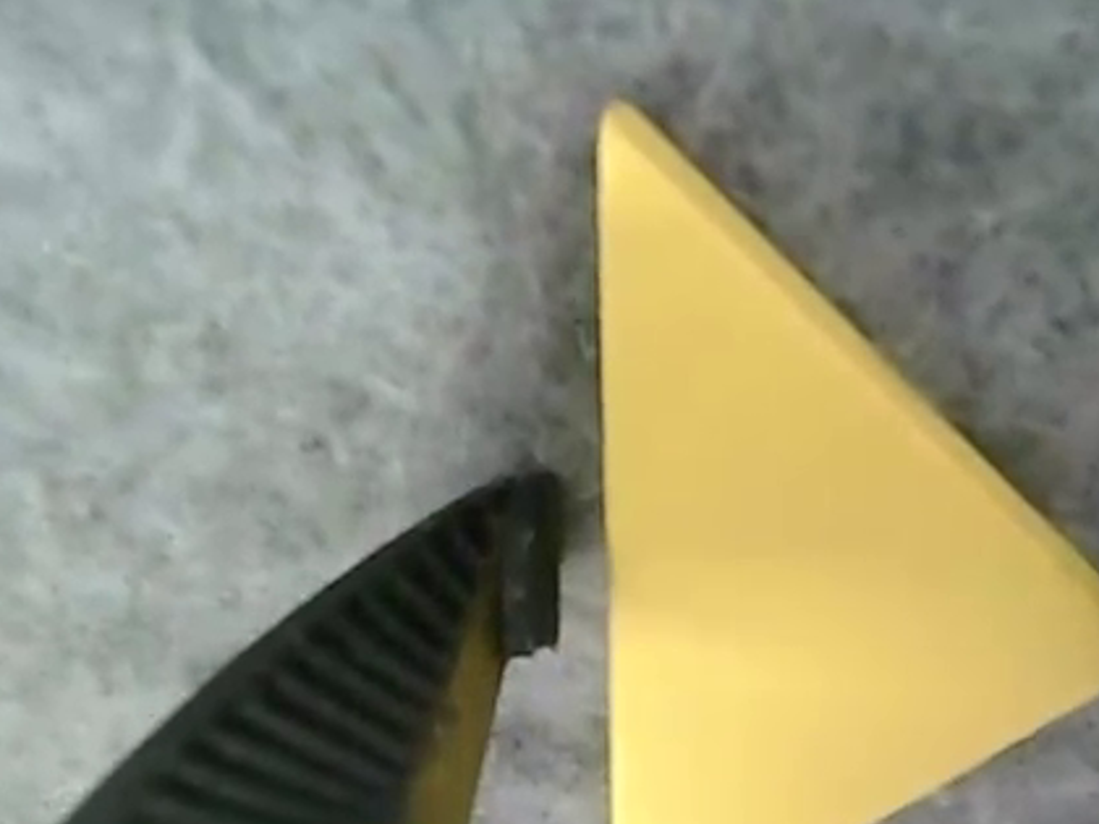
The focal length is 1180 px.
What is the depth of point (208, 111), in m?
0.102
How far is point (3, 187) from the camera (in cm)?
10.6
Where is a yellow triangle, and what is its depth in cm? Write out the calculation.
Position in the image: (851, 618)
Edges: (607, 526), (1039, 516)
Span in the image = √((1039 - 607)² + (526 - 516)²) = 432 px
Actual span ≈ 4.0 cm
Distance = focal length × actual span / span in the image = 1180 × 4.0 / 432 = 10.9 cm
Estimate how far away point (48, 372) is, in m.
0.113
